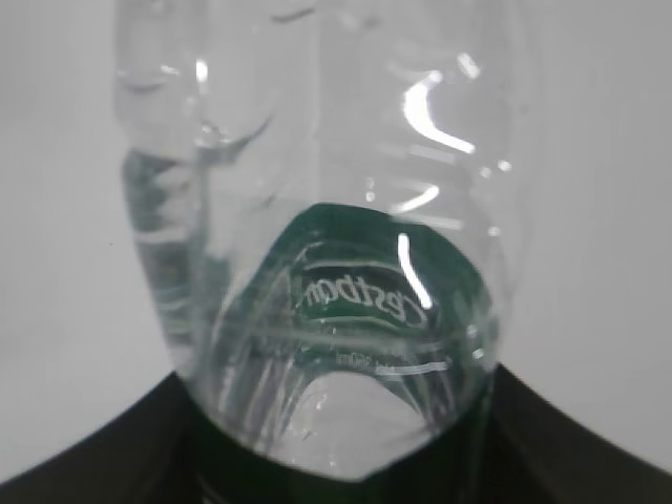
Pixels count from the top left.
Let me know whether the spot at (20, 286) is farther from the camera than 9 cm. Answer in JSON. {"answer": true}
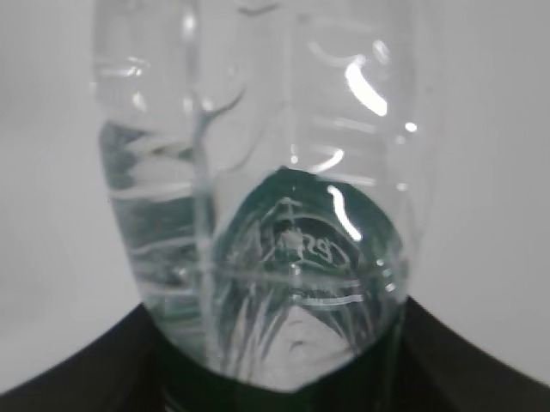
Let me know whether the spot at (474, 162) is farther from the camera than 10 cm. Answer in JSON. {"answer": true}
